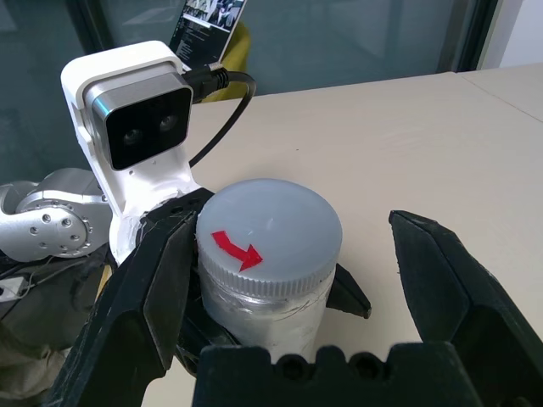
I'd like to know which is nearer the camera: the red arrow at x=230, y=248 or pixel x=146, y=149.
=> The red arrow at x=230, y=248.
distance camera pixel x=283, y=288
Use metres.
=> ~0.106 metres.
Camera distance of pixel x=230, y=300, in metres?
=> ~0.115 metres.
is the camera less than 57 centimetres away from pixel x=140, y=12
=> No.
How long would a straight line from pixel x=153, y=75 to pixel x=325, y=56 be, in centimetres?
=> ~88.4 centimetres.
